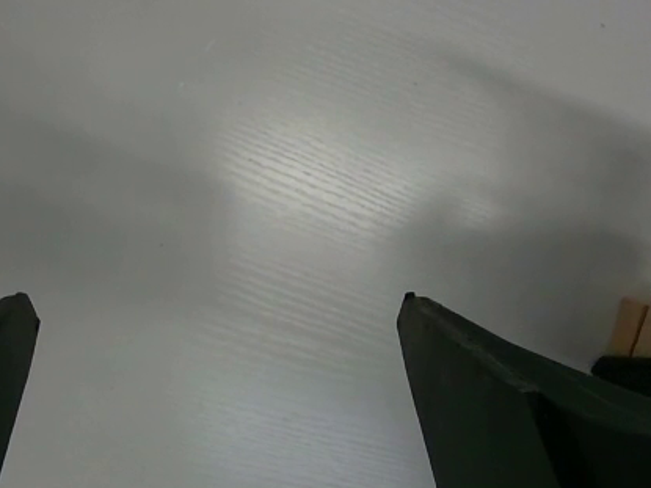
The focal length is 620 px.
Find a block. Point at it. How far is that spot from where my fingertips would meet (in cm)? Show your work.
Where the fingertips would meet: pixel (213, 309), depth: about 14.9 cm
Block: pixel (631, 317), depth: about 32.0 cm
Ahead = object depth - fingertip depth = 32.0 - 14.9 = 17.1 cm
Right of the fingertips: about 21.2 cm
Down from the fingertips: about 2.6 cm
Straight-line distance = sqrt(ahead^2 + right^2 + down^2) = sqrt(17.1^2 + 21.2^2 + 2.6^2) = 27.4 cm
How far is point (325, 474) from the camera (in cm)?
31.7
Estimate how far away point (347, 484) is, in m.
0.319
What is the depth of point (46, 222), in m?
0.274
